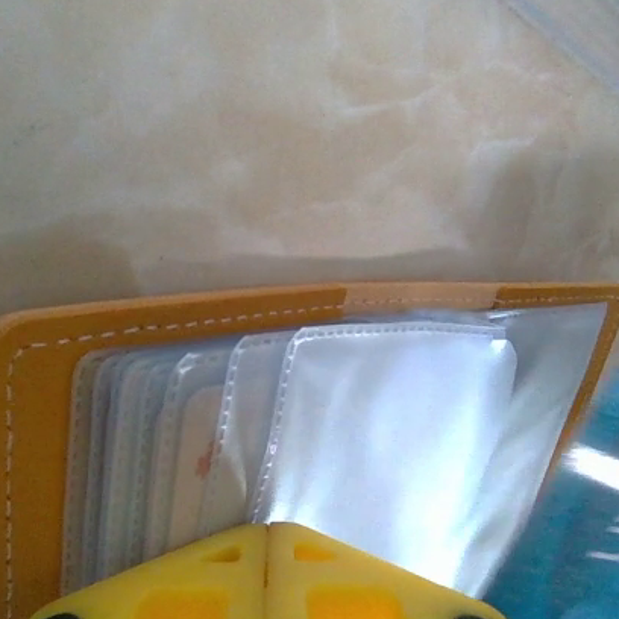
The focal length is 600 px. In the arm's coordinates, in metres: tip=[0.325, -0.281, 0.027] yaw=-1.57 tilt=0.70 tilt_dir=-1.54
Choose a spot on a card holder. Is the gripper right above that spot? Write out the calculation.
Card holder: pixel (29, 354)
Going straight down, the gripper lands at: (217, 512)
Error right in the picture ≈ -0.028 m
Error up in the picture ≈ 0.042 m
Picture right, in the arm's axes = (cos(yaw), sin(yaw)) = (cos(-1.57), sin(-1.57)) = (0.001, -1.000)
Picture up, in the arm's axes = (-sin(yaw), cos(yaw)) = (1.000, 0.001)
Move = error right · picture right + error up · picture up = -0.028 · (0.001, -1.000) + 0.042 · (1.000, 0.001) = (0.042, 0.028) m
New position = tip + move = (0.325, -0.281) + (0.042, 0.028) = (0.367, -0.253) m
Length of the move = √(0.042² + 0.028²) = 0.050 m
Lined up (within 0.02 m)? 0.050 ≥ 0.02, so no
